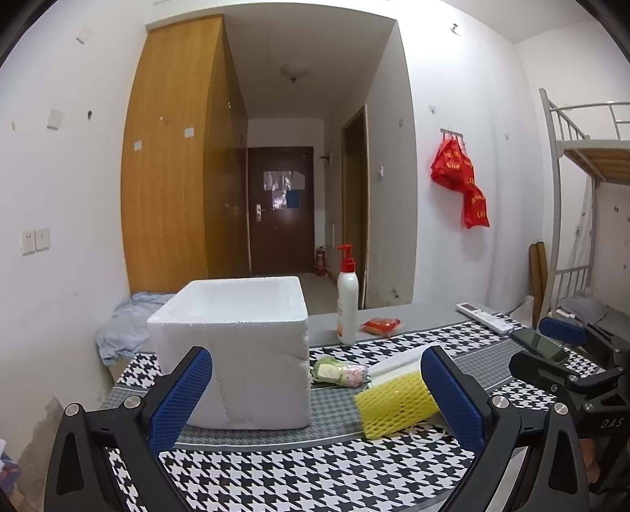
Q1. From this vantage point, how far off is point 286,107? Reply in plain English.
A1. Roughly 10.7 feet from the viewpoint.

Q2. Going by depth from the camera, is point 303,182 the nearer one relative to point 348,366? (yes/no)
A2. No.

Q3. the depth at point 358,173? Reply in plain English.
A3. Its depth is about 9.4 feet.

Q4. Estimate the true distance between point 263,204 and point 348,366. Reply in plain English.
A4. About 12.2 feet, straight-line.

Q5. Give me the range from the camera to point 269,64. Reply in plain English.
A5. Close to 6.6 feet.

